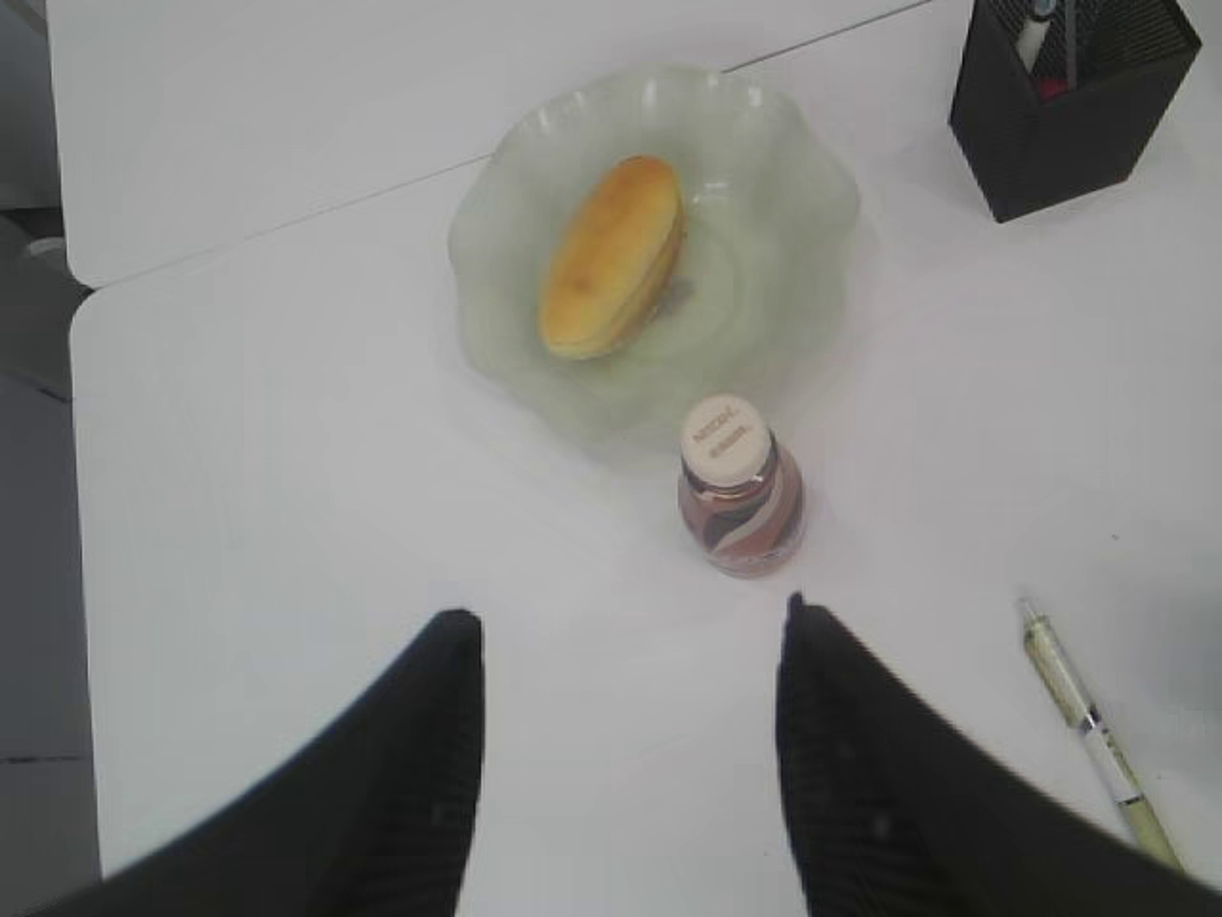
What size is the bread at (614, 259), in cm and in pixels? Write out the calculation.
Actual span: about 11.7 cm
Edge pixels: (569, 358), (660, 160)
Apparent span = sqrt((660 - 569)^2 + (358 - 160)^2) = 218 px
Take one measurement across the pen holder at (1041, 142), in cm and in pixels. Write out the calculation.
Actual span: about 10.5 cm
Edge pixels: (951, 110), (1163, 110)
Apparent span = 1163 - 951 = 212 px
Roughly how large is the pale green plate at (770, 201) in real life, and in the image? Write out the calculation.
Actual span: about 21.3 cm
Edge pixels: (534, 407), (778, 94)
Apparent span = sqrt((778 - 534)^2 + (407 - 94)^2) = 397 px
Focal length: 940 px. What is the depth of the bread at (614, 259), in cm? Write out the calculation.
Depth = focal length * actual span / apparent span = 940 * 11.7 / 218 = 50.4 cm
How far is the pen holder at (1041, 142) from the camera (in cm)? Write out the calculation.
Depth = focal length * actual span / apparent span = 940 * 10.5 / 212 = 46.6 cm
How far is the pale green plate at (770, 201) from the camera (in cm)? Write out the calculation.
Depth = focal length * actual span / apparent span = 940 * 21.3 / 397 = 50.4 cm
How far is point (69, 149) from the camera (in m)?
0.666
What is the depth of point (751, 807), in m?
0.453
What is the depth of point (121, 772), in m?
0.524
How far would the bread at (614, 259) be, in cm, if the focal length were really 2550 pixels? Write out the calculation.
Depth = focal length * actual span / apparent span = 2550 * 11.7 / 218 = 136.9 cm
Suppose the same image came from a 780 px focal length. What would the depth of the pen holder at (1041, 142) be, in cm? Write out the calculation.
Depth = focal length * actual span / apparent span = 780 * 10.5 / 212 = 38.6 cm
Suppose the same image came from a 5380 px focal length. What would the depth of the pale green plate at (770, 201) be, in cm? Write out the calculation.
Depth = focal length * actual span / apparent span = 5380 * 21.3 / 397 = 288.6 cm
